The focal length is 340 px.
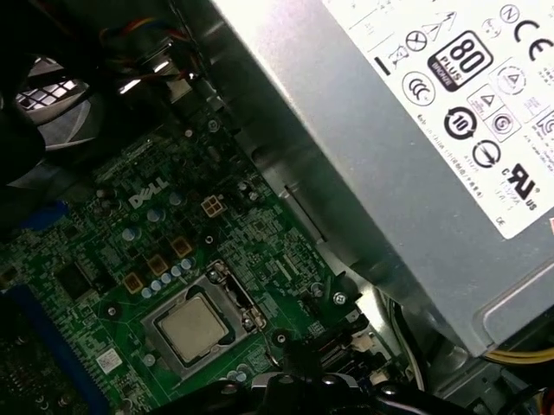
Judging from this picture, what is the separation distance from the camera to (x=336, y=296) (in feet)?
0.689

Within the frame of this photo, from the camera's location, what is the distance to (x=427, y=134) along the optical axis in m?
0.071

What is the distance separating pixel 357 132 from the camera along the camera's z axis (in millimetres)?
71

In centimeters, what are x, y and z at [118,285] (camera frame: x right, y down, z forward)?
(-9.9, 4.6, 21.3)

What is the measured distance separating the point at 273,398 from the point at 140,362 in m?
0.151

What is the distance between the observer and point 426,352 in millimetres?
219

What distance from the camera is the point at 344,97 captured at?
0.071 m

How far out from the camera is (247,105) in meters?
0.138

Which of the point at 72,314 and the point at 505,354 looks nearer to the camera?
the point at 505,354

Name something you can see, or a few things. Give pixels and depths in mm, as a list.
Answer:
- grey power supply (407, 146): 71 mm

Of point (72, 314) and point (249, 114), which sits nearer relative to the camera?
point (249, 114)

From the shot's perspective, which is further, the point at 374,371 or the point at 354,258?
the point at 374,371

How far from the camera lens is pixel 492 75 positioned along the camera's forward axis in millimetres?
71

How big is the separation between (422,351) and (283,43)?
0.705 ft

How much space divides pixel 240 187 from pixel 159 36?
88 mm

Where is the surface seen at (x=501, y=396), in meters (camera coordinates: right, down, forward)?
(0.141, 0.116, 0.213)

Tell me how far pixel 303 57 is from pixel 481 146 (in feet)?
0.136

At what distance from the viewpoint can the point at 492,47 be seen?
0.232 ft
